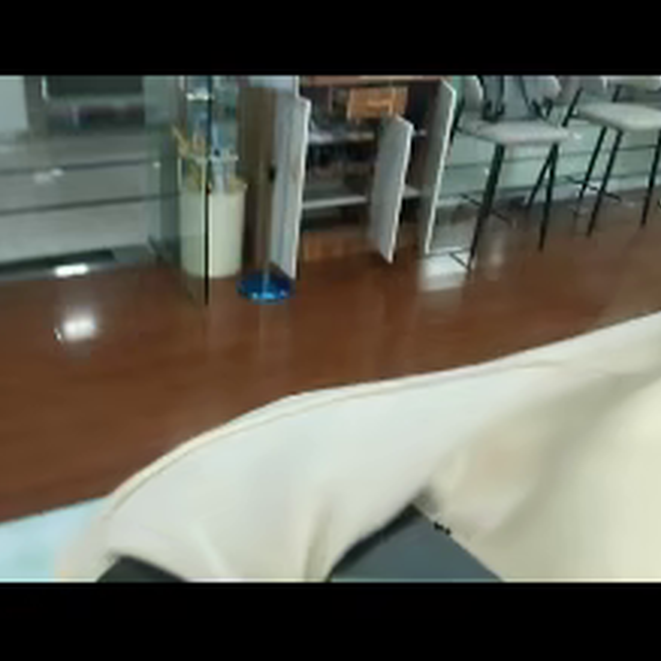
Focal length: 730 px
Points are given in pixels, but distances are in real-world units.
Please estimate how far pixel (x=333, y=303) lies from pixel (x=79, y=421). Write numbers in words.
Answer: ninety-eight centimetres
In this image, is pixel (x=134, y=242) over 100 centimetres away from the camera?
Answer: yes
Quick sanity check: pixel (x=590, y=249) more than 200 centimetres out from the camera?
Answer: yes
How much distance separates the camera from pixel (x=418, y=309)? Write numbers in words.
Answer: two hundred fifty centimetres
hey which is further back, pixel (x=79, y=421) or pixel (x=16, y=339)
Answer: pixel (x=16, y=339)
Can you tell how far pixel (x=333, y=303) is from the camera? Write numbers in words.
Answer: two hundred forty-seven centimetres
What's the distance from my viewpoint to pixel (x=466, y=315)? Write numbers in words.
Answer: two hundred fifty centimetres
